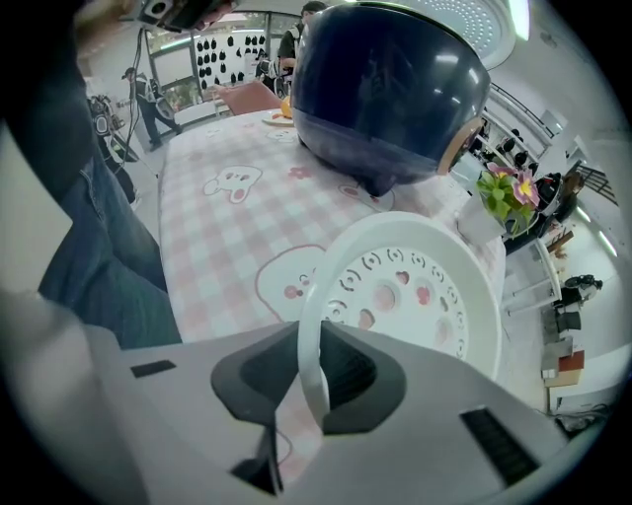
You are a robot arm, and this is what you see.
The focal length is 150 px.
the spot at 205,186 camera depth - 18 centimetres
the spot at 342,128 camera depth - 14 centimetres
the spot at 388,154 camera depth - 14 centimetres
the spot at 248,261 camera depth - 14 centimetres
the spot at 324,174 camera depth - 22 centimetres
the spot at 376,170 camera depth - 17 centimetres
